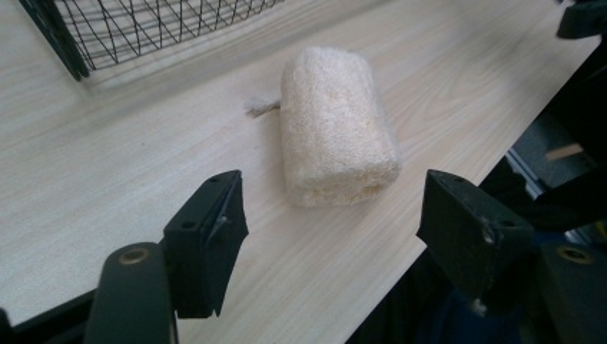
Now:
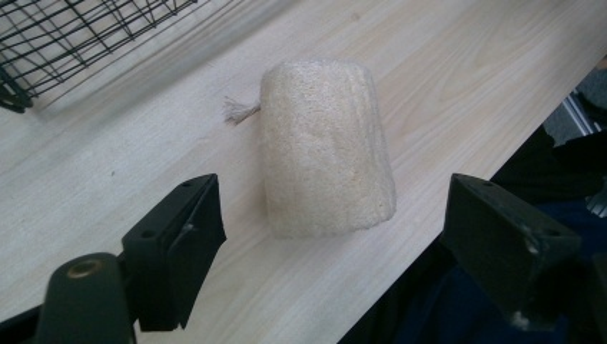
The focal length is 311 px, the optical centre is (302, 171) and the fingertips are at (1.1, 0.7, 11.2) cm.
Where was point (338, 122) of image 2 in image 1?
[350, 87]
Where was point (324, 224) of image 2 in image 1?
[343, 160]
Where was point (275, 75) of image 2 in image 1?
[298, 56]
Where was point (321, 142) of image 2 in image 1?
[337, 102]
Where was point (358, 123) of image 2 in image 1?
[366, 91]
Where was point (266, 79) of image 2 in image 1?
[290, 62]
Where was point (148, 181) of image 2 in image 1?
[174, 154]
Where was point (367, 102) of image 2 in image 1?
[371, 81]
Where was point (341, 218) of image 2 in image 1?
[358, 155]
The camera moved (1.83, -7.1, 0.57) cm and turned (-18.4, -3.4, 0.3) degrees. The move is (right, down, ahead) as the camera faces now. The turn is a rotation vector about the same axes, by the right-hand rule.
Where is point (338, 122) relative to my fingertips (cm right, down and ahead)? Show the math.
Match in image 1: (350, 87)
Lens distortion: small
With the camera's turn undone = (350, 87) rotated by (18.4, 3.4, -0.3) degrees = (378, -37)
Disparity in y = -37 - 122 = -159 px
Pixels from centre = -37 - 171 = -208 px
Depth = (focal length * move down - pixels from centre * move ahead) / disparity = (311 * (-7.1) - (-208) * 0.57) / (-159) = (-2208.1 - (-118.56)) / (-159) = -2089.54 / (-159) = 13.1 cm
Right of the camera = (x - centre x) * depth / focal length = (338 - 302) * 13.1 / 311 = 1.5 cm
Down from the camera = (y - centre y) * depth / focal length = (122 - 171) * 13.1 / 311 = -2.1 cm
Offset = (right, down, depth) - fingertips = (1.5, -2.1, 13.1) - (1.1, 0.7, 11.2) = (0.4, -2.8, 1.9) cm
Is that point where the fingertips would close? no
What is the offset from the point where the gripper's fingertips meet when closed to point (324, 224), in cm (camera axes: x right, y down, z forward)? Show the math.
Match in image 1: (343, 160)
Lens distortion: small
With the camera's turn undone = (343, 160) rotated by (18.4, 3.4, -0.3) degrees = (365, 54)
Disparity in y = 54 - 224 = -170 px
Pixels from centre = 54 - 171 = -117 px
Depth = (focal length * move down - pixels from centre * move ahead) / disparity = (311 * (-7.1) - (-117) * 0.57) / (-170) = (-2208.1 - (-66.69)) / (-170) = -2141.41 / (-170) = 12.6 cm
Right of the camera = (x - centre x) * depth / focal length = (324 - 302) * 12.6 / 311 = 0.9 cm
Down from the camera = (y - centre y) * depth / focal length = (224 - 171) * 12.6 / 311 = 2.1 cm
Offset = (right, down, depth) - fingertips = (0.9, 2.1, 12.6) - (1.1, 0.7, 11.2) = (-0.2, 1.4, 1.4) cm
Is that point where the fingertips would close? no
